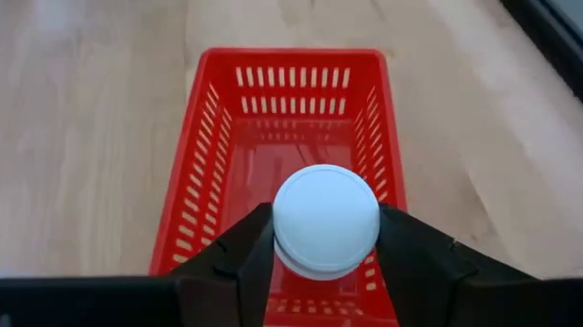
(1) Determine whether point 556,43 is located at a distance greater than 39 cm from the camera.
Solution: Nope
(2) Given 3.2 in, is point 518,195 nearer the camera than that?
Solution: Nope
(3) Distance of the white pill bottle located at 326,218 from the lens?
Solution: The white pill bottle located at 326,218 is at a depth of 9.6 cm.
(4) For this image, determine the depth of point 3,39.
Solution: The z-distance from the camera to point 3,39 is 27.8 cm.
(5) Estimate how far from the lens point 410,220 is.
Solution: Seen from the camera, point 410,220 lies at a depth of 8.8 cm.
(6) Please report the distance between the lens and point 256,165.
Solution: The distance between the lens and point 256,165 is 21.1 cm.
